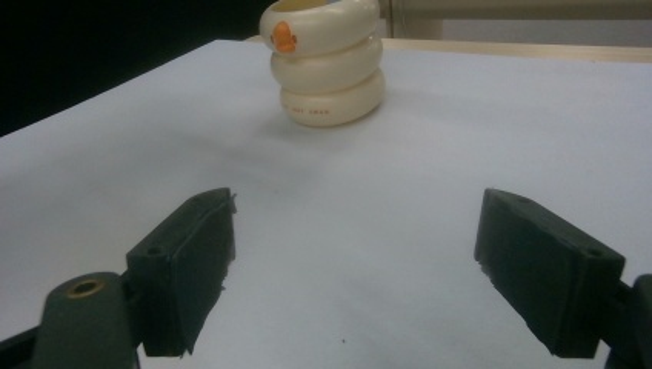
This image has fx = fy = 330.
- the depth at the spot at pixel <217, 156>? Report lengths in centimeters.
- Estimated at 30.4 cm.
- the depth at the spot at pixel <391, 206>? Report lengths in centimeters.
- Estimated at 21.9 cm.
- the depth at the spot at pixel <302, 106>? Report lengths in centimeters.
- Estimated at 29.5 cm.
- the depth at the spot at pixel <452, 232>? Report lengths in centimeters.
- Estimated at 19.5 cm.
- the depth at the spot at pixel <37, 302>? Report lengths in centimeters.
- Estimated at 20.7 cm.
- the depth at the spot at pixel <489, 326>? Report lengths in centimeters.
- Estimated at 15.2 cm.
